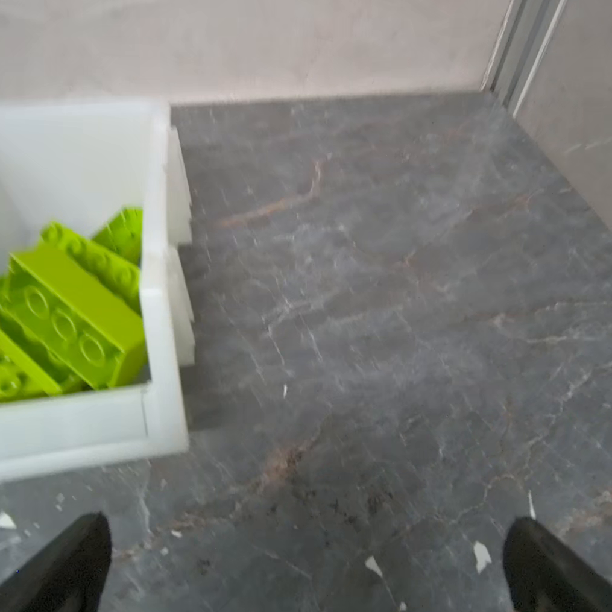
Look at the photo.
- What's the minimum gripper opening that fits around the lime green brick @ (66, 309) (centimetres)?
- 3.7 cm
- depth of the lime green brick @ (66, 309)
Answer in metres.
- 0.176 m
